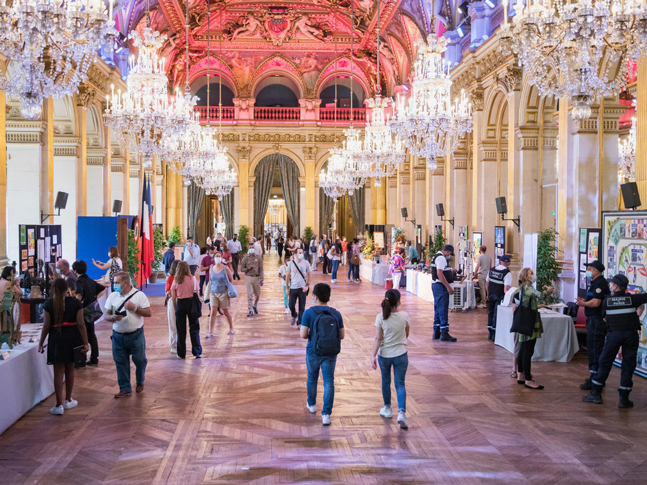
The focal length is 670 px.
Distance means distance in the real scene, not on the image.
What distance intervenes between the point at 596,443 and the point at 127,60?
17230 millimetres

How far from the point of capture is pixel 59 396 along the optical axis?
5.90 m

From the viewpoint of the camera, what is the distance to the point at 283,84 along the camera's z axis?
28.7m

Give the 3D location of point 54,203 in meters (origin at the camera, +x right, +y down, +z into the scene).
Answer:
(-5.64, -0.82, 13.84)

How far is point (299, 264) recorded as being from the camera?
10636 millimetres

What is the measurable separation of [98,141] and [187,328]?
8606mm

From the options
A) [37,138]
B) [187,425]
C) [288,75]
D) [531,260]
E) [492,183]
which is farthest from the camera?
[288,75]

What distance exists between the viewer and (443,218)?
18.0m

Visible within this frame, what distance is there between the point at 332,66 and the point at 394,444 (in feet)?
80.5

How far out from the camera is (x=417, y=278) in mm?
16223

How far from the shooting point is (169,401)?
6.39 meters

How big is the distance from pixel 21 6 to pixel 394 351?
436 centimetres

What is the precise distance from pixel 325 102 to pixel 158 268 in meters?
12.9

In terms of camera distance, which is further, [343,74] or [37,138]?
[343,74]

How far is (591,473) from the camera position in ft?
14.9

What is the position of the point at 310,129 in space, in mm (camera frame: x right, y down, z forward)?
(-556, -4749, 27823)

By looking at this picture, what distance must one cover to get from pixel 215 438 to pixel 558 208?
800cm

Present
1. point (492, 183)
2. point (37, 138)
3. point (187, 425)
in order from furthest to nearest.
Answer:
1. point (492, 183)
2. point (37, 138)
3. point (187, 425)

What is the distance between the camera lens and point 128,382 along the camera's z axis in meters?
6.54

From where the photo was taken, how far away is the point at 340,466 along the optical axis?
467 centimetres

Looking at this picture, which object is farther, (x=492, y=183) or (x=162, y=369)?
(x=492, y=183)

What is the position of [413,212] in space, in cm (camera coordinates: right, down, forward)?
(304, -101, 2245)

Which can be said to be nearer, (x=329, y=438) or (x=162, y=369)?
(x=329, y=438)
